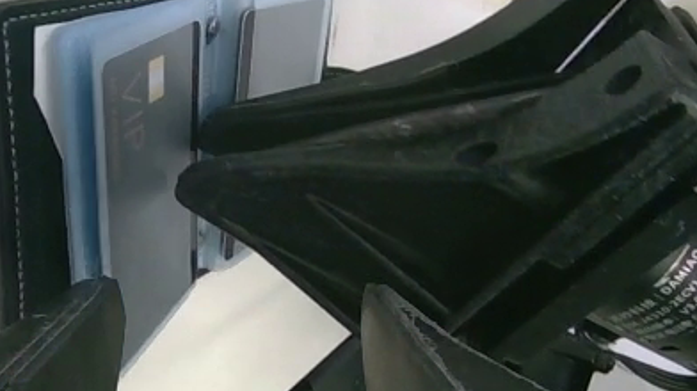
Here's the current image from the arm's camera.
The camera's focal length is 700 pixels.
the plain grey credit card near (148, 82) lateral offset = left 2.5 centimetres
the card holder near (84, 75) fingertip range = 6.0 centimetres
the plain grey credit card near (148, 82) distance to camera = 17.7 centimetres
